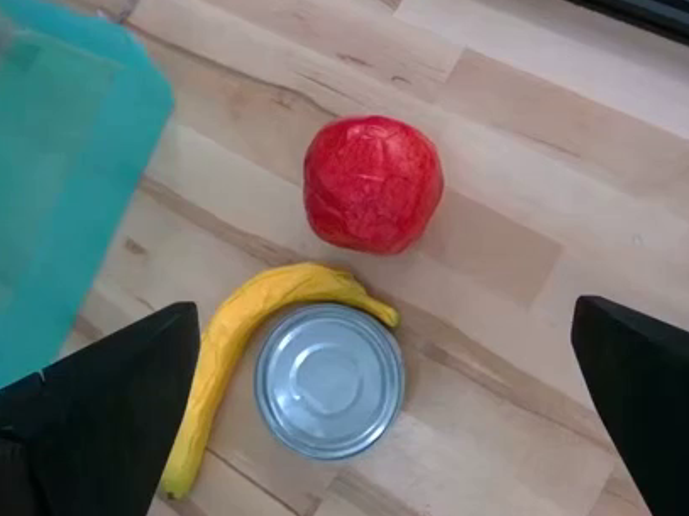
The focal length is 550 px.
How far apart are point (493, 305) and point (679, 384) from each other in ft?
0.820

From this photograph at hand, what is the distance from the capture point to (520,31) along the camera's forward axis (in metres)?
0.344

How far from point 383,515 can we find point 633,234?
0.217 m

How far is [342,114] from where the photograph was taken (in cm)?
36.4

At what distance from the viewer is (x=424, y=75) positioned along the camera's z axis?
355 millimetres

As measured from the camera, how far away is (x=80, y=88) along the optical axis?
41.6 centimetres

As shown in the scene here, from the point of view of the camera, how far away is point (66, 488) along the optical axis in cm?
6.6

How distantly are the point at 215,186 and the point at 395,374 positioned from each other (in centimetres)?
17.8

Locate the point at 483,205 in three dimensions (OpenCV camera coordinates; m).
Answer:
(0.084, -0.032, 0.335)

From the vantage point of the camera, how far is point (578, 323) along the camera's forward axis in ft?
0.357

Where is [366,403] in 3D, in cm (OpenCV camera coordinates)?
(1.2, 7.9, 30.4)

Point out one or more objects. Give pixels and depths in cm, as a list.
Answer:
- red ball-shaped fruit [371, 183]: 27.5 cm

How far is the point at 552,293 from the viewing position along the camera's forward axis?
319 mm

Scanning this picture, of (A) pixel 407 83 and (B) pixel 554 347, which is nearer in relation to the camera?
(B) pixel 554 347

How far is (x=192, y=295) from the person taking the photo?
1.220ft

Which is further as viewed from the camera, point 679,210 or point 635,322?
point 679,210

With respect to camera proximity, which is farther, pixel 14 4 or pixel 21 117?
pixel 21 117

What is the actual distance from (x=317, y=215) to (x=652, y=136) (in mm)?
201
